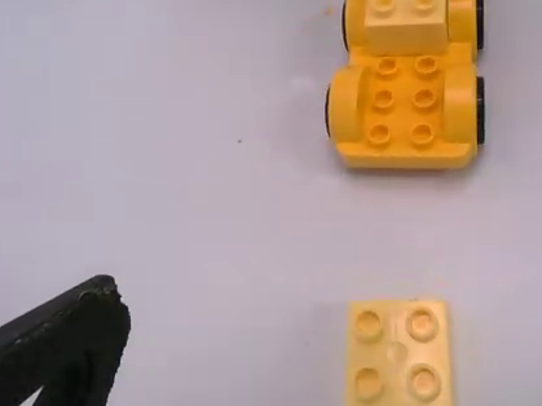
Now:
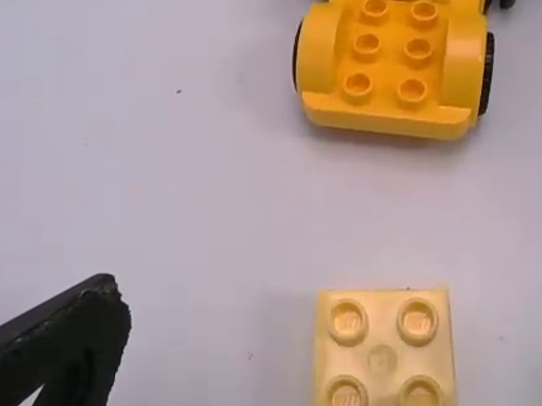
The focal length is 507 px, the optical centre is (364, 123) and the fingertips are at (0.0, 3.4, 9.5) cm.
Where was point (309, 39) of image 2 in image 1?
[337, 99]
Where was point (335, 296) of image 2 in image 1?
[359, 306]
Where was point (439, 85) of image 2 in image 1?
[442, 127]
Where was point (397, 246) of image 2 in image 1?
[412, 263]
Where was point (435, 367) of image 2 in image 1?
[435, 358]
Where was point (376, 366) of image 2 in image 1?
[390, 357]
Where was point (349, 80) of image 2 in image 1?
[372, 131]
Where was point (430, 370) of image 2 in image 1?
[431, 359]
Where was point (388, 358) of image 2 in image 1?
[399, 352]
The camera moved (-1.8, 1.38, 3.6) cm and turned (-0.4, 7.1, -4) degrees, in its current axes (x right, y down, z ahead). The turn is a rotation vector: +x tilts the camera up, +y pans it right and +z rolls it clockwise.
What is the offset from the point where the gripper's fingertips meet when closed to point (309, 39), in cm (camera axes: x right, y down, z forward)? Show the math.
Same point in image 1: (337, 99)
Lens distortion: small
Without the rotation = (337, 99) rotated by (0.4, -7.1, 4) degrees = (275, 91)
Parallax in y = 91 - 39 = 52 px
Pixels from centre = 91 - 123 = -32 px
Depth = (focal length * move down - pixels from centre * move ahead) / parallax = (507 * 1.38 - (-32) * 3.6) / 52 = (699.66 - (-115.2)) / 52 = 814.86 / 52 = 15.7 cm
Right of the camera = (x - centre x) * depth / focal length = (309 - 364) * 15.7 / 507 = -1.7 cm
Down from the camera = (y - centre y) * depth / focal length = (39 - 123) * 15.7 / 507 = -2.6 cm
Offset = (right, down, depth) - fingertips = (-1.7, -2.6, 15.7) - (0.0, 3.4, 9.5) = (-1.7, -6.0, 6.2) cm
Would the fingertips close on that exact spot? no
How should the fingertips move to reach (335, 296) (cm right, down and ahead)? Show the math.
Same point in image 1: (359, 306)
Lens distortion: small
Without the rotation = (359, 306) rotated by (0.4, -7.1, 4) degrees = (283, 301)
Parallax in x = 283 - 335 = -52 px
Pixels from centre = 283 - 364 = -81 px
Depth = (focal length * move right - pixels from centre * move ahead) / parallax = (507 * (-1.8) - (-81) * 3.6) / (-52) = (-912.6 - (-291.6)) / (-52) = -621 / (-52) = 11.9 cm
Right of the camera = (x - centre x) * depth / focal length = (335 - 364) * 11.9 / 507 = -0.7 cm
Down from the camera = (y - centre y) * depth / focal length = (296 - 123) * 11.9 / 507 = 4.1 cm
Offset = (right, down, depth) - fingertips = (-0.7, 4.1, 11.9) - (0.0, 3.4, 9.5) = (-0.7, 0.7, 2.4) cm
Would the fingertips close on that exact spot? no
